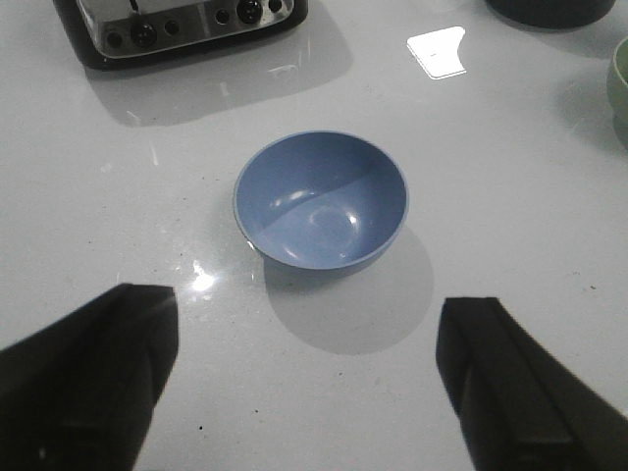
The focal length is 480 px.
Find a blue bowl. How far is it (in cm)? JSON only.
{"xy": [321, 201], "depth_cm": 42.3}
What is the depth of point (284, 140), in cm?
40.1
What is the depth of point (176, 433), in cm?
32.4
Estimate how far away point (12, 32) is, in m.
0.608
